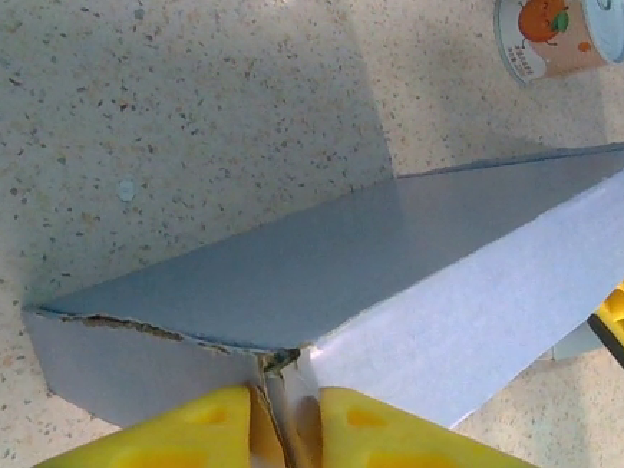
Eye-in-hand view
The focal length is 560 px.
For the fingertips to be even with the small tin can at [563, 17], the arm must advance 31.6 cm.
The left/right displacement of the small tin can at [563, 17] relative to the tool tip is 17.9 cm right.
